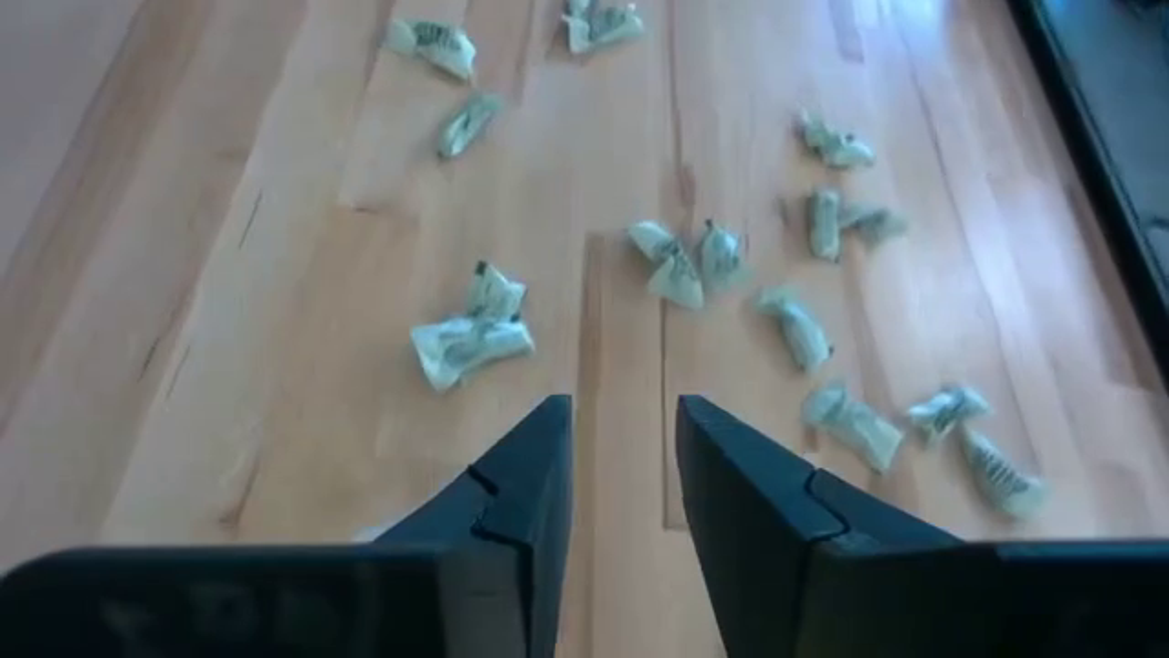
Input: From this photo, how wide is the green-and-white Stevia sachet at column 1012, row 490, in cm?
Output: 2 cm
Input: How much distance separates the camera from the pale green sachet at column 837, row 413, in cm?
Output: 31 cm
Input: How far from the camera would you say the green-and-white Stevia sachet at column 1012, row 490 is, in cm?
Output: 31 cm
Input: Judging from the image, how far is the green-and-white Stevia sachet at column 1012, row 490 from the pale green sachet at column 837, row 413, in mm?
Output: 105 mm
